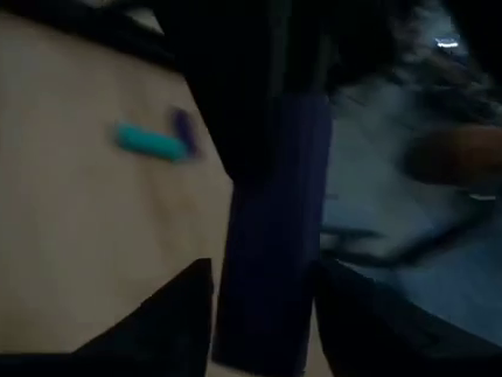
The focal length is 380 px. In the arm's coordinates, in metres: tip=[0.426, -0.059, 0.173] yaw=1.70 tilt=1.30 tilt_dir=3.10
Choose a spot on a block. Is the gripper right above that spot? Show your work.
Block: pixel (272, 236)
Spot straight below the gripper: (264, 277)
Error right in the image ≈ -0.006 m (measured parallel to the ground, though from here the point appears right of the landing spot)
Error up in the image ≈ 0.002 m
Image right, in the arm's axes = (cos(yaw), sin(yaw)) = (cos(1.70), sin(1.70)) = (-0.129, 0.992)
Image up, in the arm's axes = (-sin(yaw), cos(yaw)) = (-0.992, -0.129)
Move = error right × image right + error up × image up = -0.006 × (-0.129, 0.992) + 0.002 × (-0.992, -0.129) = (-0.001, -0.006) m
New position = tip + move = (0.426, -0.059) + (-0.001, -0.006) = (0.425, -0.065) m
Distance to move = √((-0.001)² + (-0.006)²) = 0.006 m
Lined up (within 0.02 m)? 0.006 < 0.02, so yes
